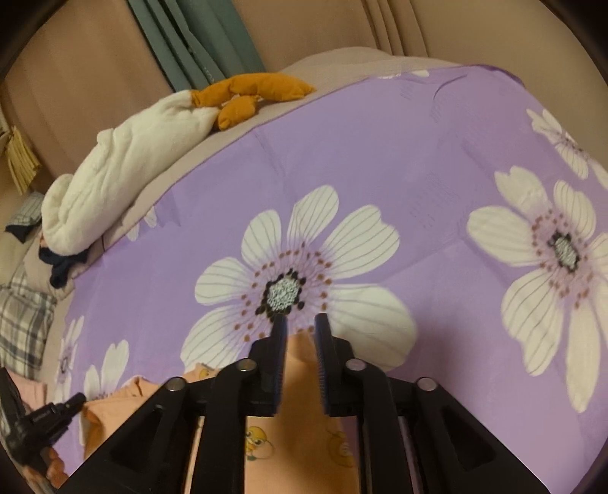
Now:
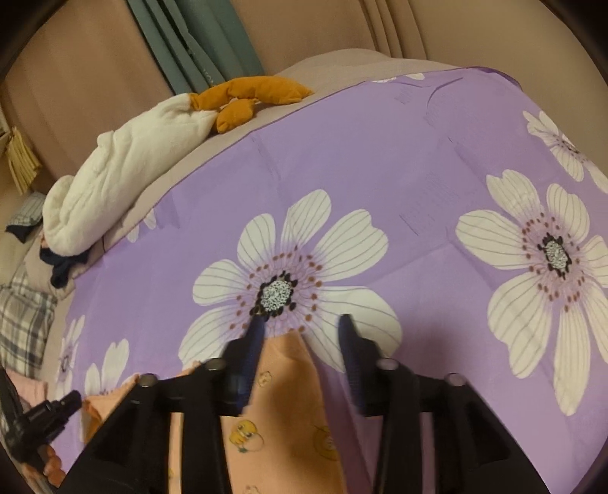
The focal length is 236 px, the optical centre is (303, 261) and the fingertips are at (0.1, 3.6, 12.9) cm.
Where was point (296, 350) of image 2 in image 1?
[307, 351]
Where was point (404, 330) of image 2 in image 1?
[419, 327]
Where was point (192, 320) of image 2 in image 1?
[194, 320]
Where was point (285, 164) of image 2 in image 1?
[287, 161]
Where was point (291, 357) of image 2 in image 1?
[301, 359]
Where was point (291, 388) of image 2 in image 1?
[302, 392]
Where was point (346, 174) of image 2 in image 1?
[352, 170]
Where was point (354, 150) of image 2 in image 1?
[359, 146]
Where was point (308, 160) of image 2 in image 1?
[313, 156]
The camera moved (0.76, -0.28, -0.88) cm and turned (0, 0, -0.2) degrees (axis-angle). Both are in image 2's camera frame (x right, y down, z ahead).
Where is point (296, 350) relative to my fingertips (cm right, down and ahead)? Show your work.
In image 1: (307, 351)
Lens distortion: small
With the camera's turn undone = (307, 351) rotated by (0, 0, 0.2) degrees = (307, 351)
Parallax in x = 307 - 296 = 11 px
Pixels from centre = 307 - 303 = 4 px
Depth = (focal length * move right - pixels from centre * move ahead) / parallax = (236 * 0.76 - 4 * (-0.88)) / 11 = (179.36 - (-3.52)) / 11 = 182.88 / 11 = 16.6 cm
Right of the camera ≈ -0.5 cm
Down from the camera ≈ 6.6 cm
From the fingertips = (right, down, depth) - fingertips = (-0.5, 6.6, 16.6) - (0.1, 3.6, 12.9) = (-0.6, 3.0, 3.7) cm
Is that point where the fingertips would close? no
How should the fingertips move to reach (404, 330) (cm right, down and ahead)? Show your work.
In image 1: (419, 327)
Lens distortion: too large to triangulate
Estimated depth ≈ 15.9 cm
Right of the camera ≈ 7.6 cm
Down from the camera ≈ 5.1 cm
From the fingertips = (right, down, depth) - fingertips = (7.6, 5.1, 15.9) - (0.1, 3.6, 12.9) = (7.5, 1.5, 3.0) cm
Is that point where the fingertips would close? no
